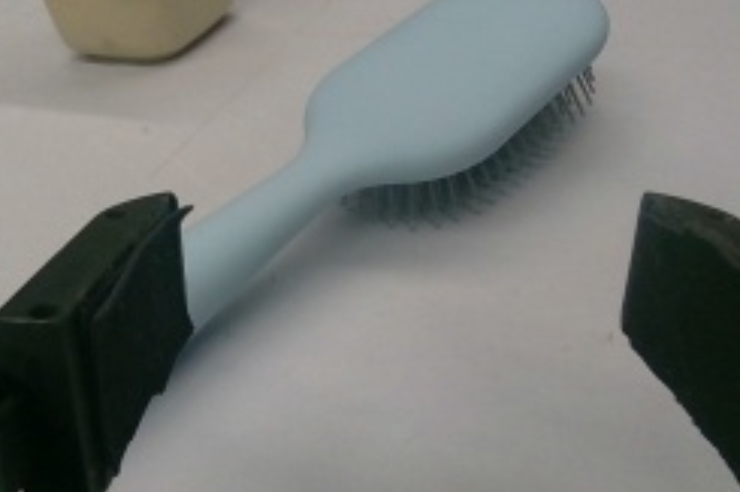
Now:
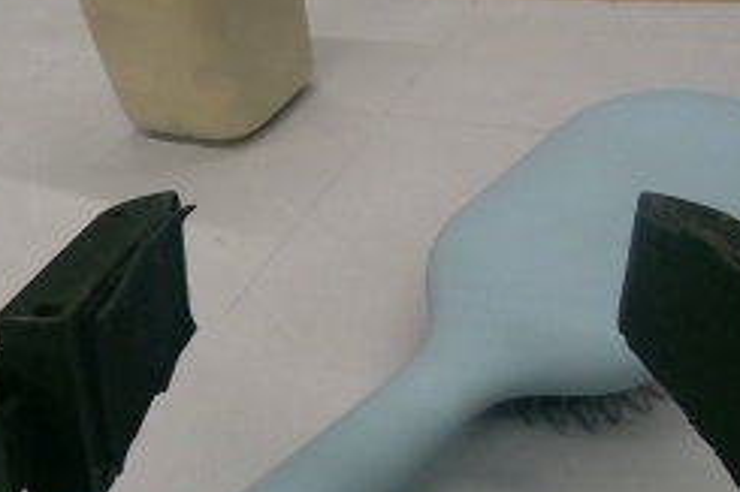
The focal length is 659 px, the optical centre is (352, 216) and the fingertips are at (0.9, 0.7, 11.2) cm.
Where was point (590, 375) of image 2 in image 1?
[423, 164]
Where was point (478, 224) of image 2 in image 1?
[348, 75]
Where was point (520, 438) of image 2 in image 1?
[381, 237]
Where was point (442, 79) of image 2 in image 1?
[348, 6]
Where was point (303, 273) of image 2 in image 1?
[216, 146]
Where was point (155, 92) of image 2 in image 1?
[89, 15]
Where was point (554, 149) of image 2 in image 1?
[414, 21]
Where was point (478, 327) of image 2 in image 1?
[339, 137]
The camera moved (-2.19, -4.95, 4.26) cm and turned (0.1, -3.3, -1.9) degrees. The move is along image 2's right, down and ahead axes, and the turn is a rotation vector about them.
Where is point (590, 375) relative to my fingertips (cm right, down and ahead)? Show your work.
Same point in image 1: (423, 164)
Lens distortion: small
Corrected for the turn = (423, 164) rotated by (-0.1, 3.3, 1.9) degrees = (463, 168)
Parallax in y = 168 - 375 = -207 px
Pixels from centre = 168 - 216 = -48 px
Depth = (focal length · move down - pixels from centre · move ahead) / parallax = (659 · (-4.95) - (-48) · 4.26) / (-207) = (-3262.05 - (-204.48)) / (-207) = -3057.57 / (-207) = 14.8 cm
Right of the camera = (x - centre x) · depth / focal length = (590 - 352) · 14.8 / 659 = 5.3 cm
Down from the camera = (y - centre y) · depth / focal length = (375 - 216) · 14.8 / 659 = 3.6 cm
Offset = (right, down, depth) - fingertips = (5.3, 3.6, 14.8) - (0.9, 0.7, 11.2) = (4.4, 2.9, 3.6) cm
Is that point where the fingertips would close? no
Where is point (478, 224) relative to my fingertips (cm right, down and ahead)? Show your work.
Same point in image 1: (348, 75)
Lens distortion: small
Corrected for the turn = (348, 75) rotated by (-0.1, 3.3, 1.9) degrees = (391, 77)
Parallax in y = 77 - 224 = -147 px
Pixels from centre = 77 - 216 = -139 px
Depth = (focal length · move down - pixels from centre · move ahead) / parallax = (659 · (-4.95) - (-139) · 4.26) / (-147) = (-3262.05 - (-592.14)) / (-147) = -2669.91 / (-147) = 18.2 cm
Right of the camera = (x - centre x) · depth / focal length = (478 - 352) · 18.2 / 659 = 3.5 cm
Down from the camera = (y - centre y) · depth / focal length = (224 - 216) · 18.2 / 659 = 0.2 cm
Offset = (right, down, depth) - fingertips = (3.5, 0.2, 18.2) - (0.9, 0.7, 11.2) = (2.6, -0.5, 7.0) cm
Is that point where the fingertips would close? no
